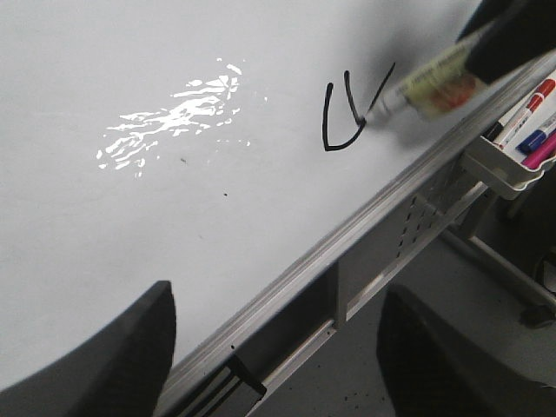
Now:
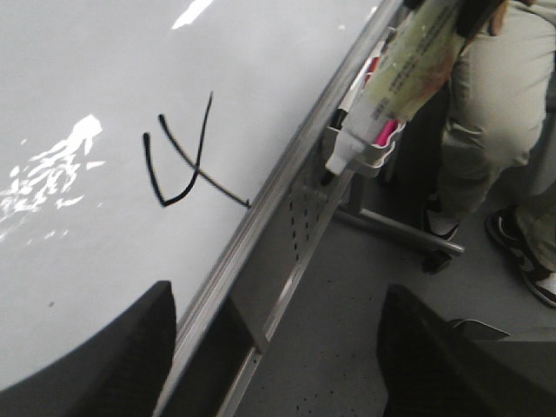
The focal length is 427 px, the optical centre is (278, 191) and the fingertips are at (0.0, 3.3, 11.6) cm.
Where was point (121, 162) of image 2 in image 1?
[305, 101]
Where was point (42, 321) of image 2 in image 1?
[215, 204]
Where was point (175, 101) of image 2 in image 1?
[362, 63]
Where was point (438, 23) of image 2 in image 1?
out of view
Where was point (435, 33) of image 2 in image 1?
out of view
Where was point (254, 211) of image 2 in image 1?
[398, 182]
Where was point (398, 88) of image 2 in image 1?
out of view
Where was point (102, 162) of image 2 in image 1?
[292, 98]
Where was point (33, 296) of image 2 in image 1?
[215, 183]
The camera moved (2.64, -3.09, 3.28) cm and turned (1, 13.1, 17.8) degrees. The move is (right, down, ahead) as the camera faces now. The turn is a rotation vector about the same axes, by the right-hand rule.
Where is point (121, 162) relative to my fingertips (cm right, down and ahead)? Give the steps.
In image 1: (305, 101)
Lens distortion: small
Corrected for the turn = (305, 101) rotated by (-1, -13.1, -17.8) degrees = (180, 118)
Shift in x = 180 − 121 = 59 px
Pixels from centre = 180 − 278 = -98 px
Depth = (focal length × move right − pixels from centre × move ahead) / shift = (427 × 2.64 − (-98) × 3.28) / 59 = (1127.28 − (-321.44)) / 59 = 1448.72 / 59 = 24.6 cm
Right of the camera = (x − centre x) × depth / focal length = (121 − 278) × 24.6 / 427 = -9.0 cm
Down from the camera = (y − centre y) × depth / focal length = (162 − 191) × 24.6 / 427 = -1.7 cm
Offset = (right, down, depth) − fingertips = (-9.0, -1.7, 24.6) − (0.0, 3.3, 11.6) = (-9.0, -5.0, 13.0) cm
Would closing now pinch that exact spot? no
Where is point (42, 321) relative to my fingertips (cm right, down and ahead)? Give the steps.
In image 1: (215, 204)
Lens distortion: small
Corrected for the turn = (215, 204) rotated by (-1, -13.1, -17.8) degrees = (120, 248)
Shift in x = 120 − 42 = 78 px
Pixels from centre = 120 − 278 = -158 px
Depth = (focal length × move right − pixels from centre × move ahead) / shift = (427 × 2.64 − (-158) × 3.28) / 78 = (1127.28 − (-518.24)) / 78 = 1645.52 / 78 = 21.1 cm
Right of the camera = (x − centre x) × depth / focal length = (42 − 278) × 21.1 / 427 = -11.7 cm
Down from the camera = (y − centre y) × depth / focal length = (321 − 191) × 21.1 / 427 = 6.4 cm
Offset = (right, down, depth) − fingertips = (-11.7, 6.4, 21.1) − (0.0, 3.3, 11.6) = (-11.7, 3.1, 9.5) cm
Would closing now pinch that exact spot? no
